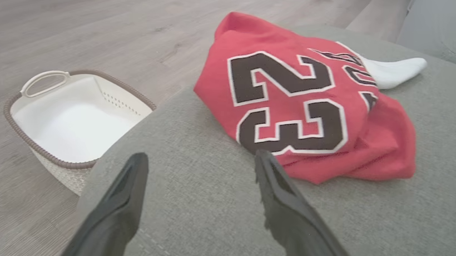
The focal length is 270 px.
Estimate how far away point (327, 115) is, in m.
0.19
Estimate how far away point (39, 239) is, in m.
0.52
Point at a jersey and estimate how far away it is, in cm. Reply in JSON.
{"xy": [287, 91], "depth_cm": 20.6}
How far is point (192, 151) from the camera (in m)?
0.23
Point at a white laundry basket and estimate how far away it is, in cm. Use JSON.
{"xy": [70, 119], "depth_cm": 65.3}
